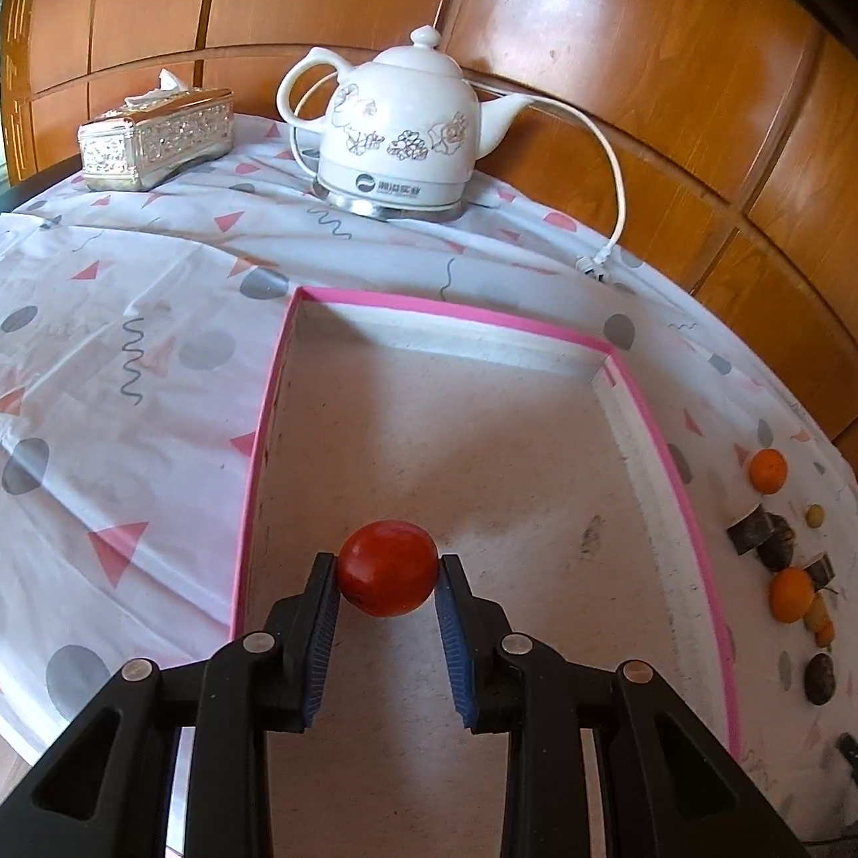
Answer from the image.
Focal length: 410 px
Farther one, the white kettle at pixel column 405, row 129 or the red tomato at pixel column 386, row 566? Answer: the white kettle
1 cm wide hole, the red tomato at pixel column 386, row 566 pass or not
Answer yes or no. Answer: no
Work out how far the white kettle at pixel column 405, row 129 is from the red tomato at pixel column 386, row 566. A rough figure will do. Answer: 33 cm
